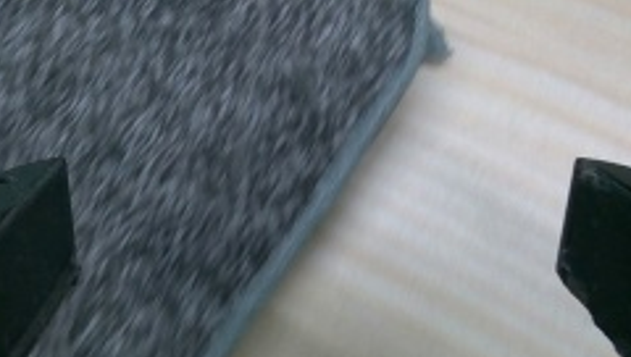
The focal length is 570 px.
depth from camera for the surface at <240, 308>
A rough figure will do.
Approximately 14 cm.
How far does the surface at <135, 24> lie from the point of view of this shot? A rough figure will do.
Approximately 17 cm.
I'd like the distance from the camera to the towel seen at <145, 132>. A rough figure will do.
Approximately 15 cm.
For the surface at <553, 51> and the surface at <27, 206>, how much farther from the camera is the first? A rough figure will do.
Approximately 10 cm.
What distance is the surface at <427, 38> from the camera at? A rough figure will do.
Approximately 17 cm.
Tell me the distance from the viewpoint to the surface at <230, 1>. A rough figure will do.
Approximately 17 cm.
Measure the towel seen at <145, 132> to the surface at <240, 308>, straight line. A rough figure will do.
Approximately 5 cm.
